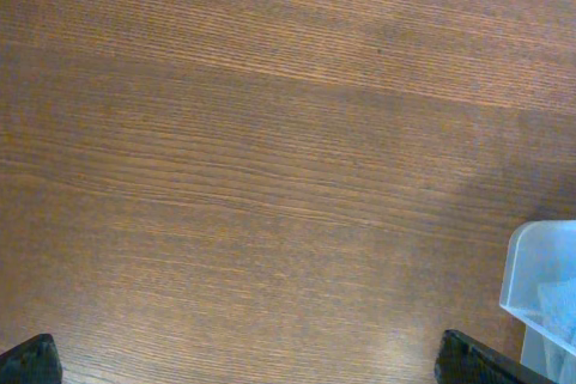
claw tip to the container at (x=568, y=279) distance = 0.311 meters
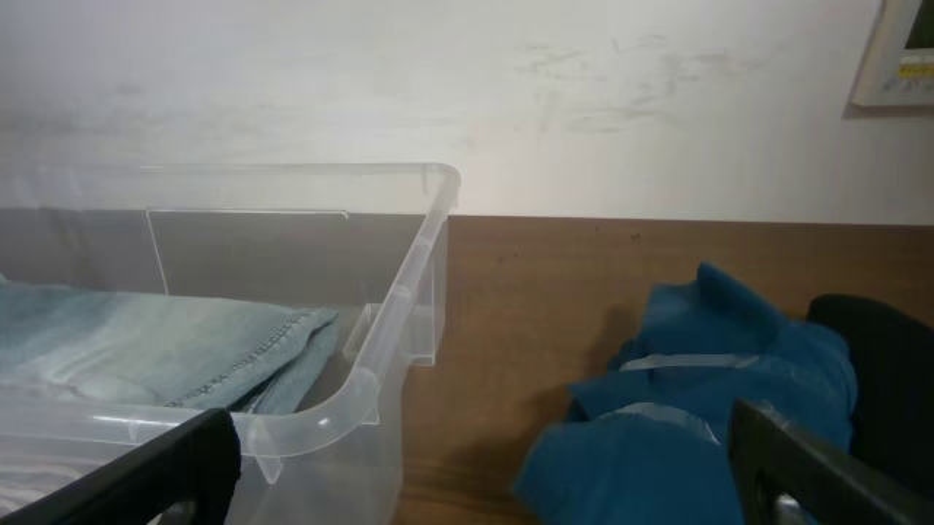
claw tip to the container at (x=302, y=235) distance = 0.361 meters
